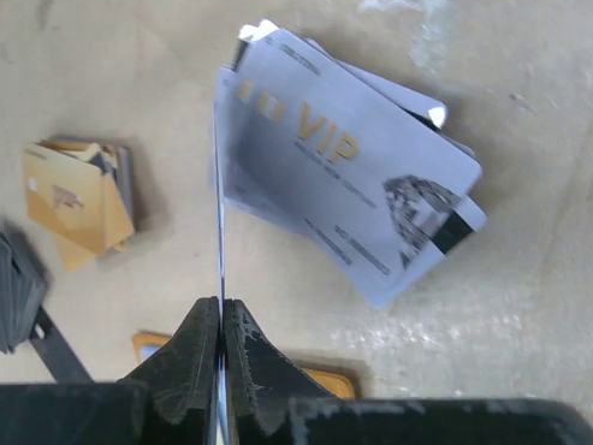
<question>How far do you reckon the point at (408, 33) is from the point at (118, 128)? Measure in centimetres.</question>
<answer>~17.4cm</answer>
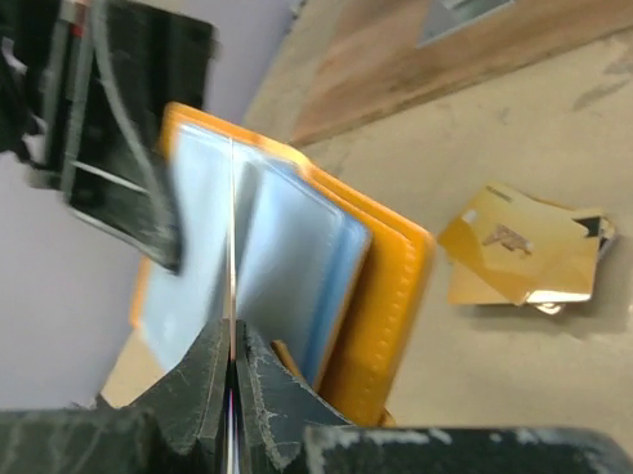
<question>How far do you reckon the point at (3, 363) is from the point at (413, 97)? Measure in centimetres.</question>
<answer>~62.2cm</answer>
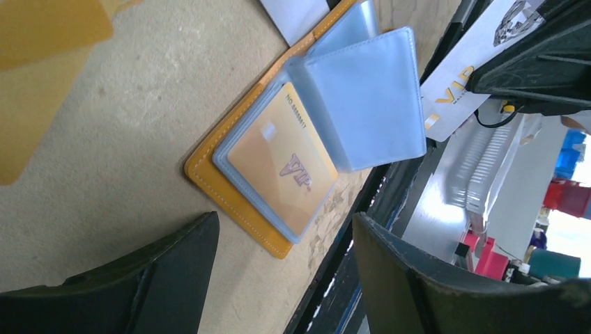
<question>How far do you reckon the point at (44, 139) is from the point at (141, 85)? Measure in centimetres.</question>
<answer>~3.6cm</answer>
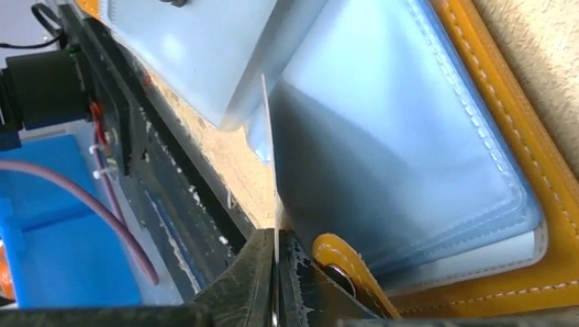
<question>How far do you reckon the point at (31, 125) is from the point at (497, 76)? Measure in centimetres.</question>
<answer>~39.4cm</answer>
